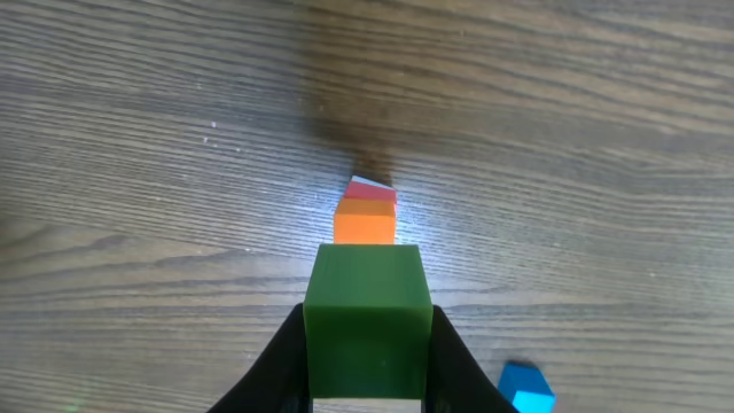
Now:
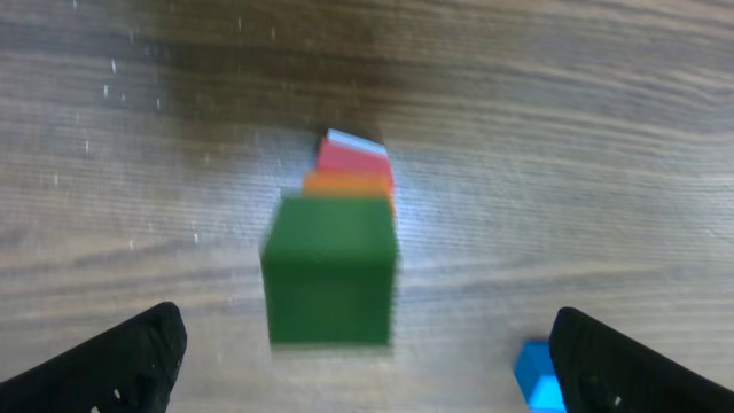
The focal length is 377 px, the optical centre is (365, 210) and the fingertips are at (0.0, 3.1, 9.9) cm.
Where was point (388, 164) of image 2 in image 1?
[394, 202]
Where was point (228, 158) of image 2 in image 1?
[279, 192]
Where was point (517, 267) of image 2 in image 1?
[496, 295]
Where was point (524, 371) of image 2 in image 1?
[505, 389]
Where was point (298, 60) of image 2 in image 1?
[336, 127]
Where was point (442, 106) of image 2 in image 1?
[435, 162]
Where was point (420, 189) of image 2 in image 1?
[419, 225]
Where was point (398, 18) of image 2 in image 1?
[405, 103]
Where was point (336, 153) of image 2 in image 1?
[357, 190]
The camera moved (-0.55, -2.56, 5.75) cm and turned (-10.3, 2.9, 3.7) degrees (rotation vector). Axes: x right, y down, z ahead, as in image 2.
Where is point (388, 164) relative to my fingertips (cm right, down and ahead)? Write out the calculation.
Match in image 1: (394, 202)
Lens distortion: small
With the camera's turn undone = (394, 202) rotated by (10.3, -2.9, -3.7) degrees = (372, 132)
Parallax in y = 132 - 164 = -32 px
Pixels from centre = 132 - 210 = -78 px
Depth = (focal length × move down - pixels from centre × move ahead) / parallax = (377 × (-2.56) - (-78) × 5.75) / (-32) = (-965.12 - (-448.5)) / (-32) = -516.62 / (-32) = 16.1 cm
Right of the camera = (x - centre x) × depth / focal length = (388 - 365) × 16.1 / 377 = 1.0 cm
Down from the camera = (y - centre y) × depth / focal length = (164 - 210) × 16.1 / 377 = -2.0 cm
Offset = (right, down, depth) - fingertips = (1.0, -2.0, 16.1) - (0.0, 3.1, 9.9) = (1.0, -5.1, 6.2) cm
Between the fingers? no
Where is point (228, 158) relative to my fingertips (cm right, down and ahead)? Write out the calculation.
Match in image 1: (279, 192)
Lens distortion: small
With the camera's turn undone = (279, 192) rotated by (10.3, -2.9, -3.7) degrees = (253, 129)
Parallax in y = 129 - 158 = -29 px
Pixels from centre = 129 - 210 = -81 px
Depth = (focal length × move down - pixels from centre × move ahead) / parallax = (377 × (-2.56) - (-81) × 5.75) / (-29) = (-965.12 - (-465.75)) / (-29) = -499.37 / (-29) = 17.2 cm
Right of the camera = (x - centre x) × depth / focal length = (228 - 365) × 17.2 / 377 = -6.3 cm
Down from the camera = (y - centre y) × depth / focal length = (158 - 210) × 17.2 / 377 = -2.4 cm
Offset = (right, down, depth) - fingertips = (-6.3, -2.4, 17.2) - (0.0, 3.1, 9.9) = (-6.3, -5.5, 7.3) cm
Between the fingers? no
